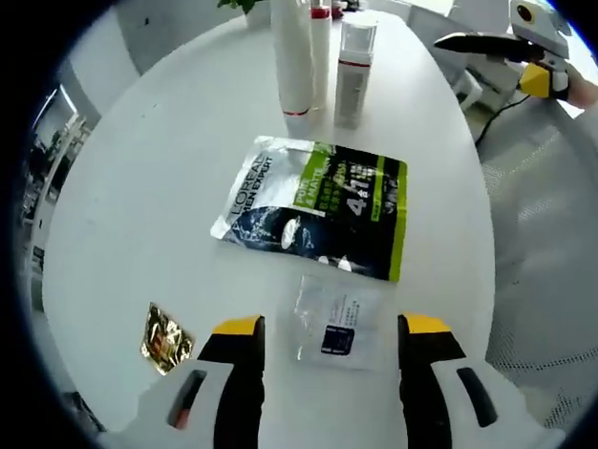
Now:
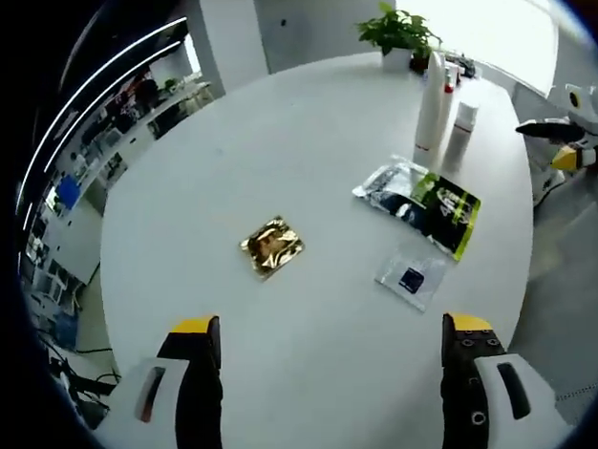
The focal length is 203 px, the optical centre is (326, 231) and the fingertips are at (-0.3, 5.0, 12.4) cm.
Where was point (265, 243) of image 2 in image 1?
[158, 345]
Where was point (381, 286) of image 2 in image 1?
[301, 362]
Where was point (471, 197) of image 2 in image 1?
[390, 161]
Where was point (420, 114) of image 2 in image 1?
[278, 65]
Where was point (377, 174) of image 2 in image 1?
[241, 179]
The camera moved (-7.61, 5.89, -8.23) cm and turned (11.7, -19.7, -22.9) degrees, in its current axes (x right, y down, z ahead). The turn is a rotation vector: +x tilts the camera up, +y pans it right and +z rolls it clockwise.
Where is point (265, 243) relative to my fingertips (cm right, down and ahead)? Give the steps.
In image 1: (158, 345)
Lens distortion: too large to triangulate
Depth by eye ≈ 23.6 cm
Right of the camera ≈ -7.3 cm
Down from the camera ≈ 1.4 cm
From the fingertips = (right, down, depth) - fingertips = (-7.3, 1.4, 23.6) - (-0.3, 5.0, 12.4) = (-7.0, -3.6, 11.2) cm
Is that point where the fingertips would close? no
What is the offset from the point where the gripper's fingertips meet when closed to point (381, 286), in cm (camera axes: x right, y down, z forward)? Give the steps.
In image 1: (301, 362)
Lens distortion: too large to triangulate
Depth by eye ≈ 19.4 cm
Right of the camera ≈ 5.6 cm
Down from the camera ≈ 5.5 cm
From the fingertips = (right, down, depth) - fingertips = (5.6, 5.5, 19.4) - (-0.3, 5.0, 12.4) = (5.9, 0.5, 7.0) cm
Is that point where the fingertips would close? no
